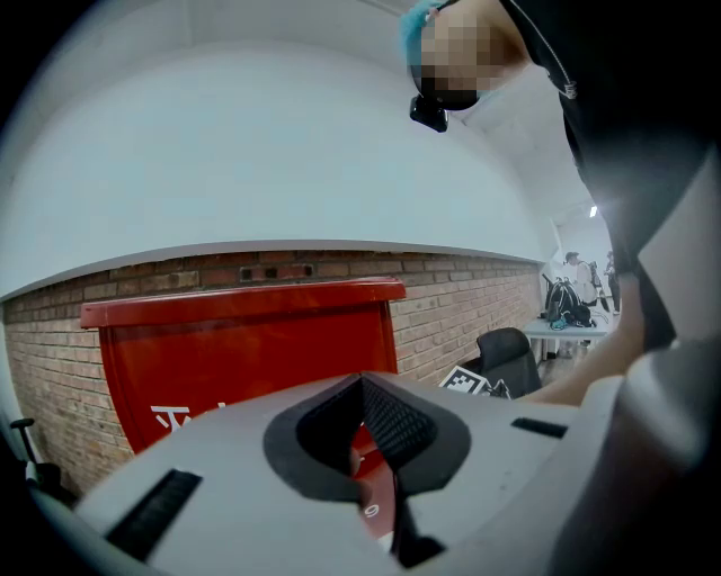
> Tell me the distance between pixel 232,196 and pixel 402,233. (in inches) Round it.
19
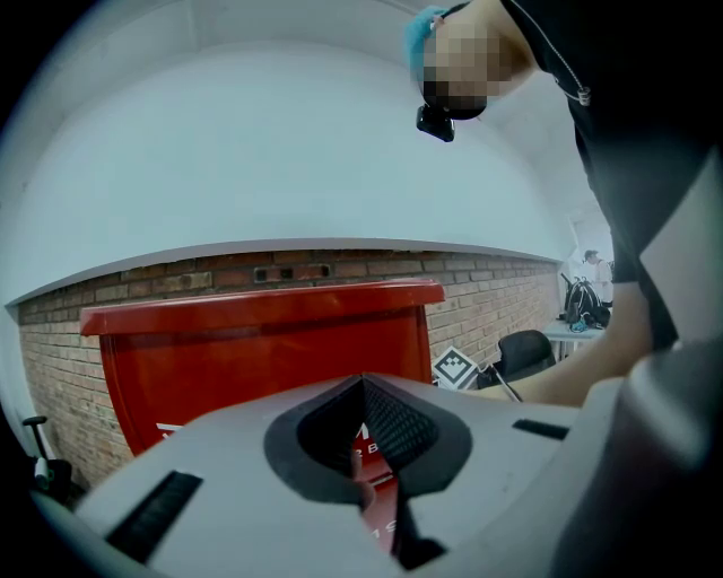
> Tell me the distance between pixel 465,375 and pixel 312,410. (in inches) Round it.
12
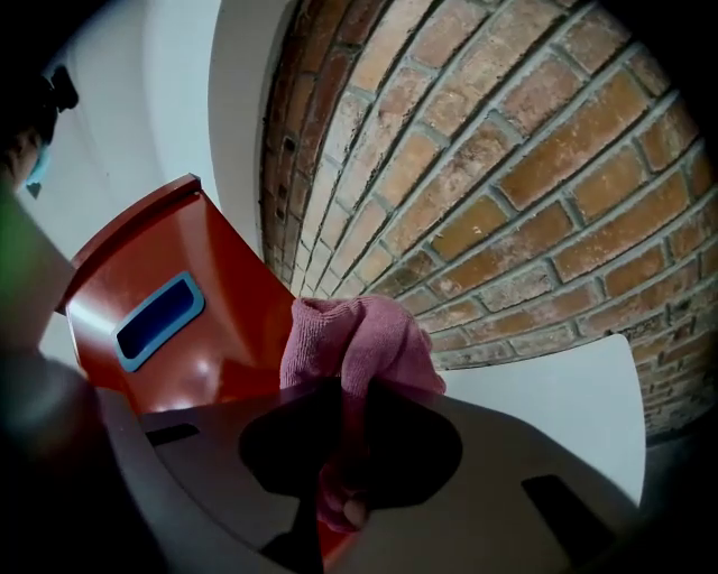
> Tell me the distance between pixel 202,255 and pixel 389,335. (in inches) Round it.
6
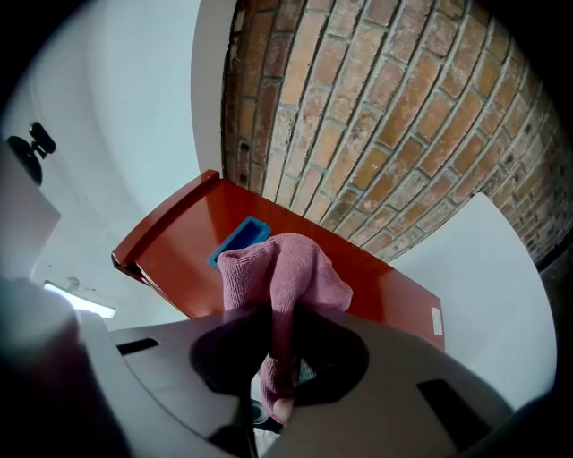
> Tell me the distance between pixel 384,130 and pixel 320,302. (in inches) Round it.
14
